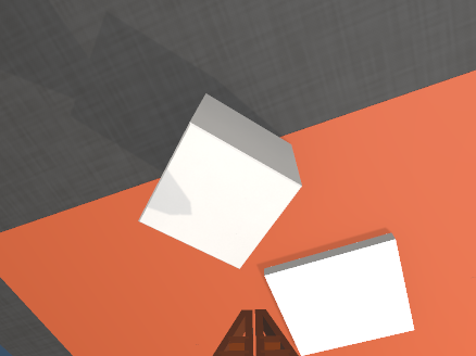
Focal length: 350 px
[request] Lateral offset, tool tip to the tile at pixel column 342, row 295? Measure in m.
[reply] Roughly 0.064 m right.
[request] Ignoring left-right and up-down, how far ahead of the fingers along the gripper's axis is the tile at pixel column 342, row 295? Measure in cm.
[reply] Close to 8.7 cm.
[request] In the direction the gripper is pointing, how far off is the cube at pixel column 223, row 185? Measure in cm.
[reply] About 3.9 cm.
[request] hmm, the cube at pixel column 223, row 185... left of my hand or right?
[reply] left
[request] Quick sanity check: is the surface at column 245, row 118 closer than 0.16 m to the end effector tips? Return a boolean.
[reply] true
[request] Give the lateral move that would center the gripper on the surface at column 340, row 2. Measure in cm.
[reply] Something like 4.2 cm right.
